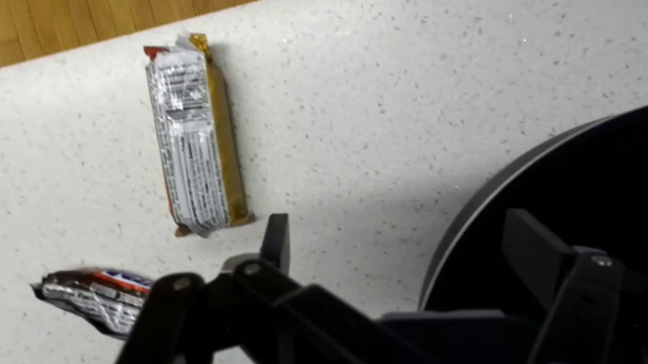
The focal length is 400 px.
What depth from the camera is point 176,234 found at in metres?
0.250

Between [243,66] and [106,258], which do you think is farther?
[106,258]

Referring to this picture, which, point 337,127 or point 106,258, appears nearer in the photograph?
point 337,127

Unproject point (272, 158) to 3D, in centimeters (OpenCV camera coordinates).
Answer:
(-3.2, -1.5, 25.3)

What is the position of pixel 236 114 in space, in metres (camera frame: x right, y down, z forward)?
(-0.055, -0.043, 0.250)

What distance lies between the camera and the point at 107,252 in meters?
0.275

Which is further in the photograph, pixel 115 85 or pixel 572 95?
pixel 115 85

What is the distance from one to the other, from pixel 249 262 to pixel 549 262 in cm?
9.4

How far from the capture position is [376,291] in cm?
26.3

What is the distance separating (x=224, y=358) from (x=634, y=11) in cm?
33.2

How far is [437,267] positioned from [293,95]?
0.427ft

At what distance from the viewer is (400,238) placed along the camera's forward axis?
255 millimetres

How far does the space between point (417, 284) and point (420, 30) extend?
157 mm

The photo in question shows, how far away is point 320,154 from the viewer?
25.0 cm

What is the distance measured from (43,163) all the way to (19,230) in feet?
0.176

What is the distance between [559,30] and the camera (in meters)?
0.225

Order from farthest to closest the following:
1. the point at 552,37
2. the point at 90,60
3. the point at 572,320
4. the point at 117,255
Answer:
the point at 117,255 > the point at 90,60 > the point at 552,37 > the point at 572,320

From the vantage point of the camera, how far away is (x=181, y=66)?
22.2 cm

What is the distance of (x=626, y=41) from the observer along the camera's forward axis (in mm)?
224

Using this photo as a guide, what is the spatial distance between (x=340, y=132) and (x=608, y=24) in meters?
0.161

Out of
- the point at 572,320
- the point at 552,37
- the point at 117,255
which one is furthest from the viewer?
the point at 117,255

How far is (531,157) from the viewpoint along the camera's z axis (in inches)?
7.66

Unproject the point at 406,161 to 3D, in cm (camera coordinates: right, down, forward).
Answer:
(5.1, -1.3, 24.6)
